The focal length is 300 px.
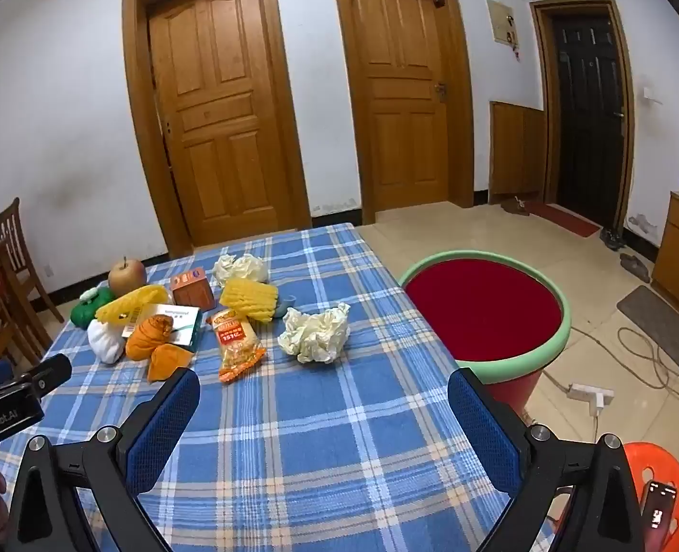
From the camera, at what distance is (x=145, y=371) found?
0.256 m

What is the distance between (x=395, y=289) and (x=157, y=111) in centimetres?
198.6

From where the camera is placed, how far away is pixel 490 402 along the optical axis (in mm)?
78

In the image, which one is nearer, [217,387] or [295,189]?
[217,387]

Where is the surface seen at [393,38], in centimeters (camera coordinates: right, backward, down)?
(41.1, -160.5, -171.6)

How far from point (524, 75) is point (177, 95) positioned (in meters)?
2.724

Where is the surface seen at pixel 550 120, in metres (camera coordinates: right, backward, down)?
(1.896, -1.864, -1.393)

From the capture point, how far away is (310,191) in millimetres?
1820

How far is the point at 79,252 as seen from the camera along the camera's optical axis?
147.7cm

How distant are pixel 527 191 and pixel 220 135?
8.488 ft

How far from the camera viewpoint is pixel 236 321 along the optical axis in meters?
0.288

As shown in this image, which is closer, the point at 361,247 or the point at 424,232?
the point at 361,247

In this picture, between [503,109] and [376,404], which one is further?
[503,109]

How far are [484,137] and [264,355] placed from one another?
2.381 metres

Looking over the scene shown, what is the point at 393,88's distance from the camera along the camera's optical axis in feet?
5.912

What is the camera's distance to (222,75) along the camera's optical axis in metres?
1.490

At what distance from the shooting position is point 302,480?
16.0 cm

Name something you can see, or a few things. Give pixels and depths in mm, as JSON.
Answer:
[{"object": "red bin", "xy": [484, 311], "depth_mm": 452}]
